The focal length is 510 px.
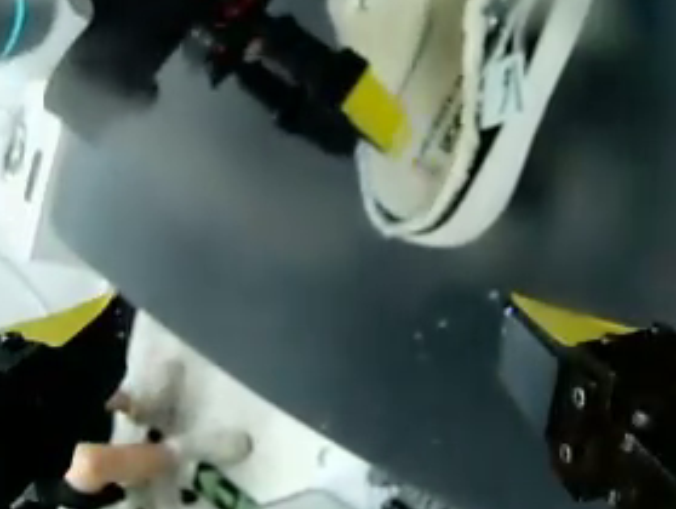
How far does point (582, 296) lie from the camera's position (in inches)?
10.10

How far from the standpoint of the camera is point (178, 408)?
1.63 meters

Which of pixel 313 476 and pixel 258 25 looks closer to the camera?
pixel 258 25

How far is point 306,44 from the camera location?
221 millimetres

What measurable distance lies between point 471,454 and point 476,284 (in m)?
0.10

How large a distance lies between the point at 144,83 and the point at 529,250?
0.722 ft

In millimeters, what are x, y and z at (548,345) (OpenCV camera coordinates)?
(40, 19, 92)

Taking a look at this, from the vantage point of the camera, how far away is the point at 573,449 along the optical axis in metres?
0.08

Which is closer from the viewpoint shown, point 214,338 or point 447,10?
point 447,10

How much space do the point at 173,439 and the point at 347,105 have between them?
5.211ft

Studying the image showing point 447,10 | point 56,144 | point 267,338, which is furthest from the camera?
point 56,144

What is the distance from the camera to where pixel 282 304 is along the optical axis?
15.38 inches

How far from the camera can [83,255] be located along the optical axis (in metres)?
0.62

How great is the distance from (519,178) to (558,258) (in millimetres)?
53

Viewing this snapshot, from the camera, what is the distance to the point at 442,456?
299mm

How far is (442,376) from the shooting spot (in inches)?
11.99

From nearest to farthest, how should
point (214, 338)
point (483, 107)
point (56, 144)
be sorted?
point (483, 107) < point (214, 338) < point (56, 144)

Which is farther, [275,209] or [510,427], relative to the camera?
[275,209]

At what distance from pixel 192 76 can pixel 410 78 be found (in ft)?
0.99

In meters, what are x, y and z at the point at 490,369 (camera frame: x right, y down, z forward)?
(0.087, 0.070, 0.286)

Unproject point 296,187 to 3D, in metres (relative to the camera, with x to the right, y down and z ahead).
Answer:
(-0.032, -0.051, 0.391)

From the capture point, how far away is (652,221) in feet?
0.77

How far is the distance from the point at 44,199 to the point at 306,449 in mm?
900
